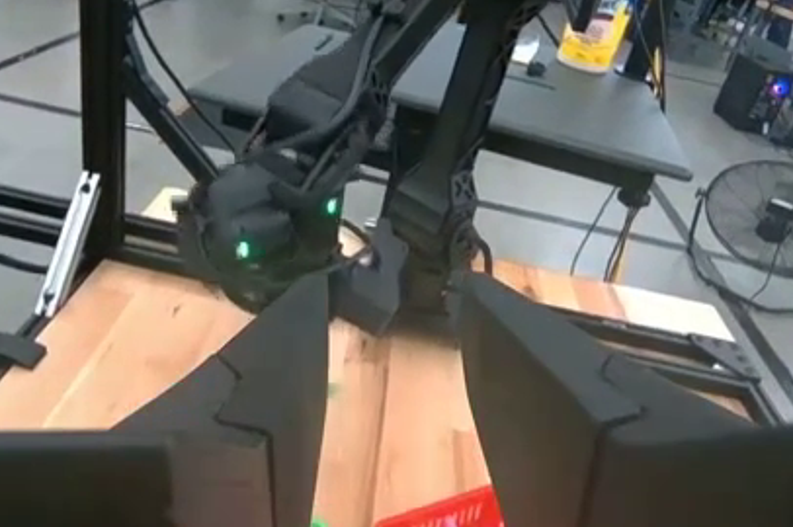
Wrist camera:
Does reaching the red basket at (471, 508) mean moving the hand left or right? Right, I think.
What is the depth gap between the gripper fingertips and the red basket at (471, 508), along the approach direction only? 0.251m.
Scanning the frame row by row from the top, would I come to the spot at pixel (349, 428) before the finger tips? No.
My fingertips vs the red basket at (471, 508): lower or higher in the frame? The fingertips are higher in the frame.
